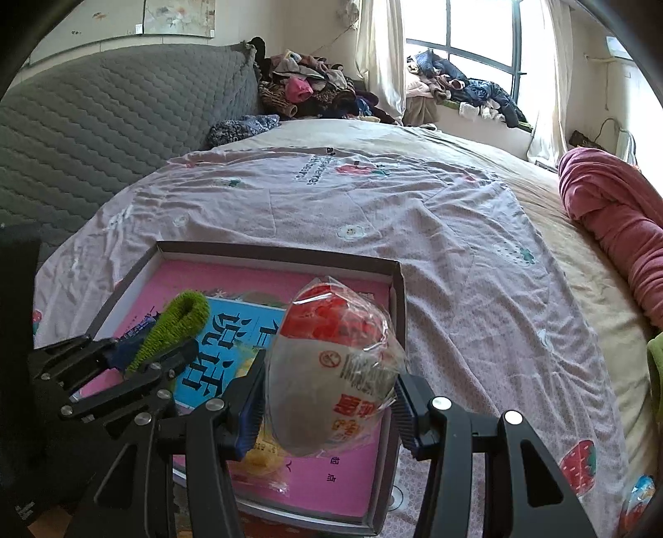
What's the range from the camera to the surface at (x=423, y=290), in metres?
0.244 metres
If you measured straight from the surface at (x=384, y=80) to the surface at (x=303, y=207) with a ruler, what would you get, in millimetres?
2043 millimetres
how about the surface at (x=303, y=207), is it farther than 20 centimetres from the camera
Yep
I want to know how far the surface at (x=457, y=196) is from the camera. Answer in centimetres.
40.1 centimetres
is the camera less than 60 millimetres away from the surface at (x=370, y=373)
Nope
